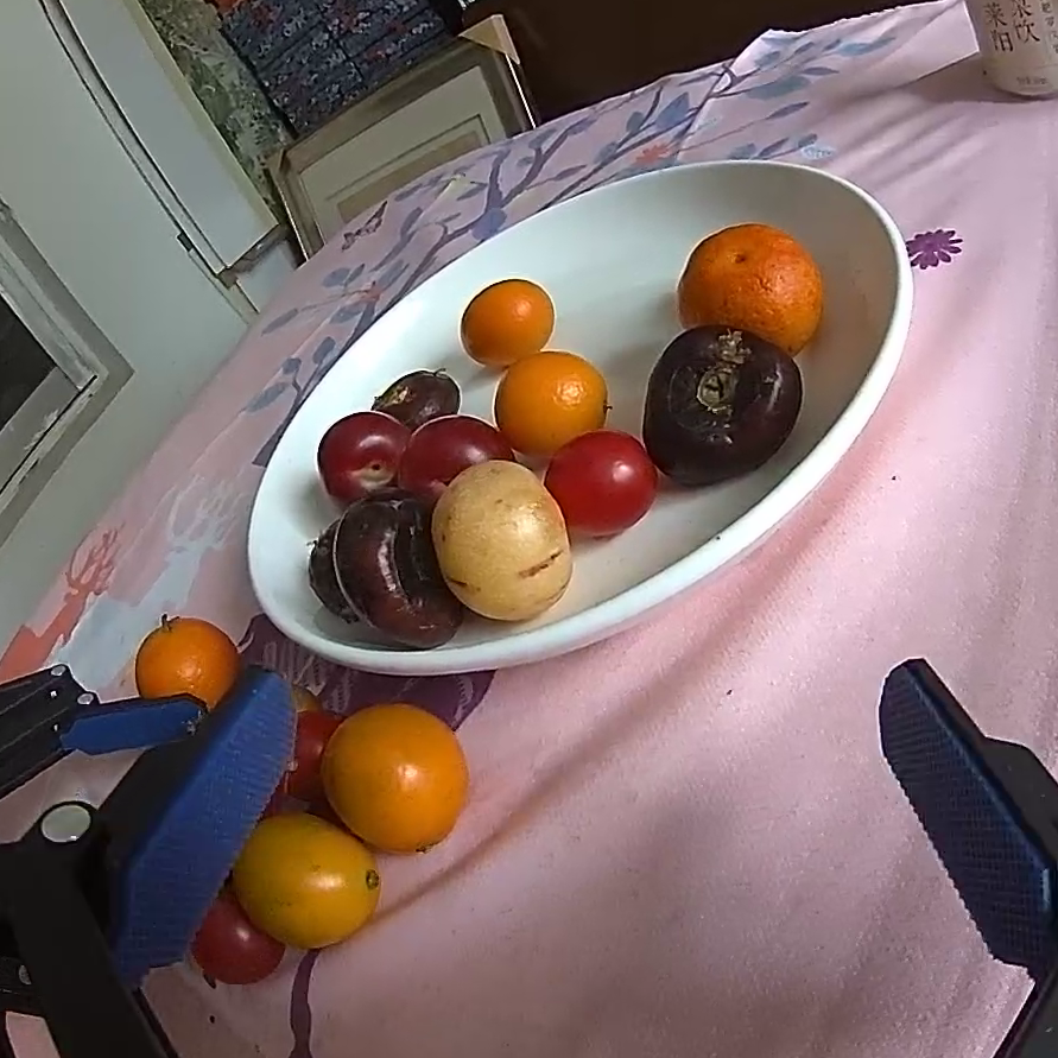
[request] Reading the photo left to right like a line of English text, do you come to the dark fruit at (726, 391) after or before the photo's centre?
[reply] After
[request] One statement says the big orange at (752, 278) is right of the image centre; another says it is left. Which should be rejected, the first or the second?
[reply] The second
